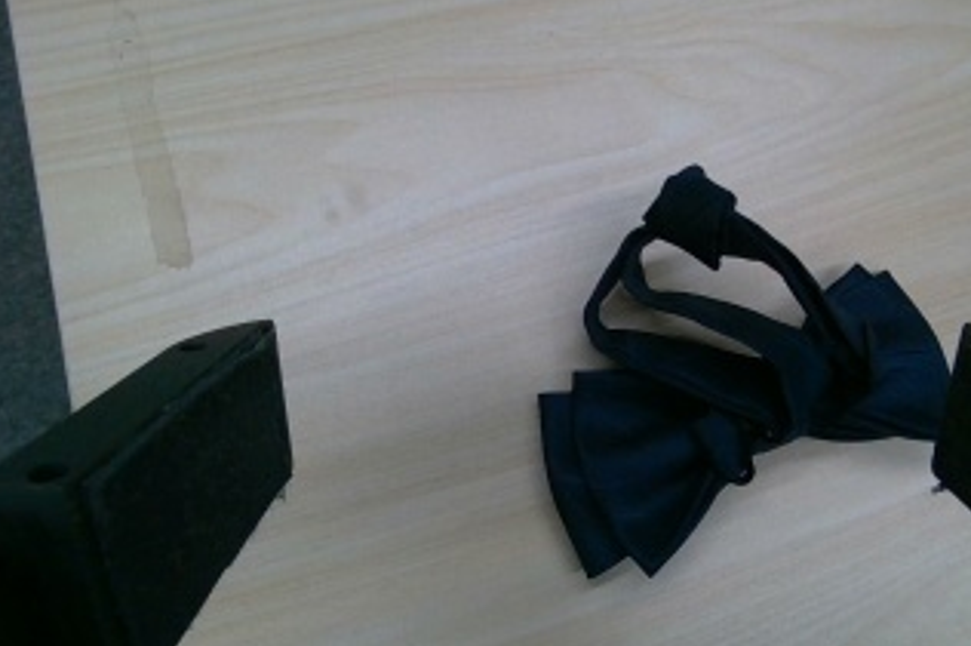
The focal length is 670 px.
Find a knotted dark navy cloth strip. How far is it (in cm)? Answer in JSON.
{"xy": [659, 429], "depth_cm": 17.7}
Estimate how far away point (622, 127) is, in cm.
20.6
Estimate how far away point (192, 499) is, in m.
0.071
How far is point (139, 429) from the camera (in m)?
0.065
